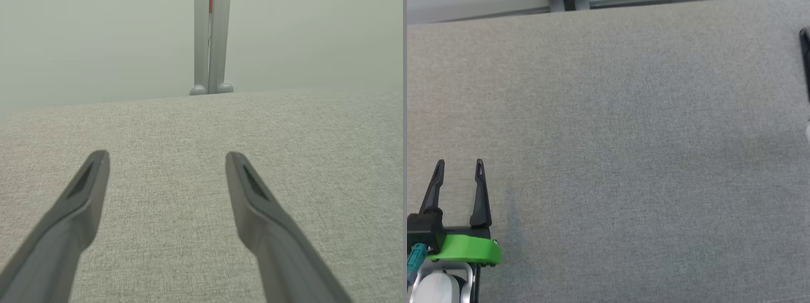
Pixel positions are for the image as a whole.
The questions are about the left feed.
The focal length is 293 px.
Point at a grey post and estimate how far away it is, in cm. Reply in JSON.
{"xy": [217, 15], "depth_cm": 62.1}
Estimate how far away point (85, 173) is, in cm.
9.3
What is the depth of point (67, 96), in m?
0.688
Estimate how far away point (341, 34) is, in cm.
66.3
